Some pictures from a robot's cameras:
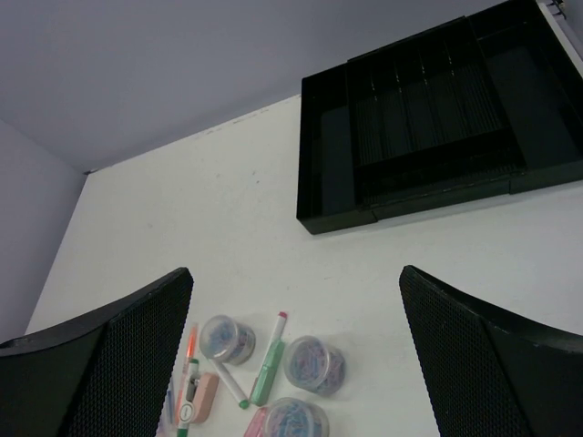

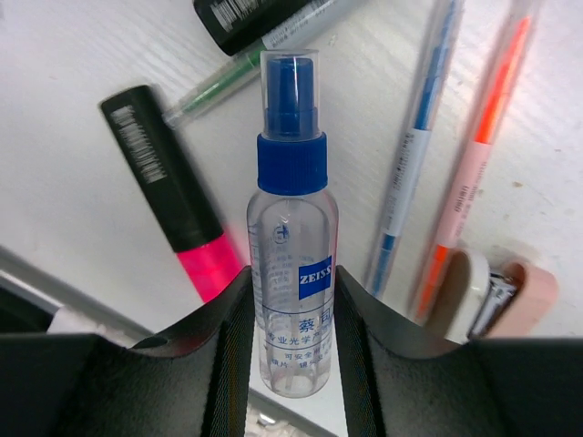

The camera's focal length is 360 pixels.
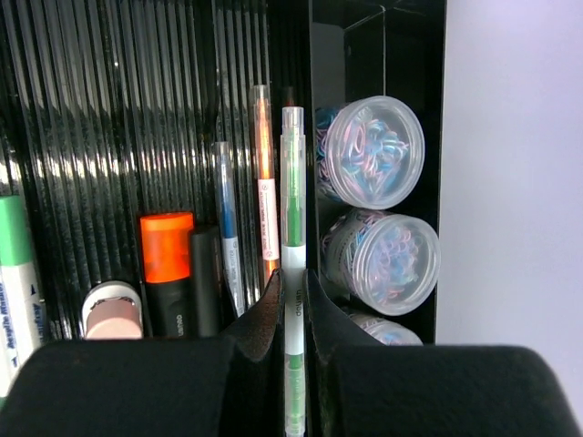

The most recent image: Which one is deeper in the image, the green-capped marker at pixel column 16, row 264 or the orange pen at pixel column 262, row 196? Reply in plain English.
The orange pen is deeper.
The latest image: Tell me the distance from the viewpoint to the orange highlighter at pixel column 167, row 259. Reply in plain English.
The orange highlighter at pixel column 167, row 259 sits about 7.1 inches away.
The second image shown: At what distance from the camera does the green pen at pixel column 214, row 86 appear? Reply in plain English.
About 5.7 inches.
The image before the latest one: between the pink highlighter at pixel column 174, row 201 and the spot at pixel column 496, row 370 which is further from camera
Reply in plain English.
The pink highlighter at pixel column 174, row 201 is further away.
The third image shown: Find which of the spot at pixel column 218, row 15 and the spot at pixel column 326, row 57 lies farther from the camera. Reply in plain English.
The spot at pixel column 326, row 57 is deeper.
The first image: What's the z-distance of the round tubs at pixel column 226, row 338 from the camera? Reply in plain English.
Roughly 18.7 inches.
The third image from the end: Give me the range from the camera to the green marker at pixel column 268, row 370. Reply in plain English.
I'd estimate 18.1 inches.
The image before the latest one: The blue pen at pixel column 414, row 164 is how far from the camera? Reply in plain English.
It's about 6.0 inches away.
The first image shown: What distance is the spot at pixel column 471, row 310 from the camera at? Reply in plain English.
Estimated at 3.7 inches.
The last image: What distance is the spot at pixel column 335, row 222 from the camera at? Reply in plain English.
Roughly 9.6 inches from the viewpoint.
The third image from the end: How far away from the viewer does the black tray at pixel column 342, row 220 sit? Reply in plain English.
It's 20.1 inches away.
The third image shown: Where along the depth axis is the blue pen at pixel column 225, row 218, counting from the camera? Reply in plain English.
It's 7.8 inches away.
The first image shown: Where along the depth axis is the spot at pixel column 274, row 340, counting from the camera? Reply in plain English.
That's 19.3 inches.
